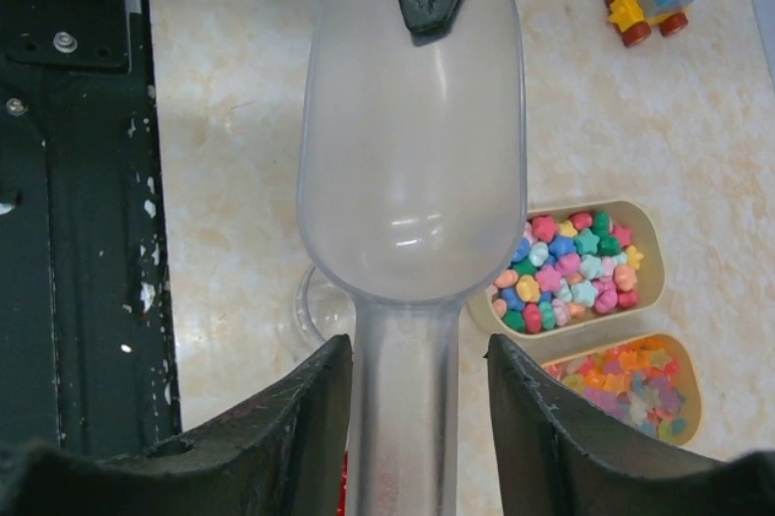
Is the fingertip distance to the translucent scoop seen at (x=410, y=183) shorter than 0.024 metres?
No.
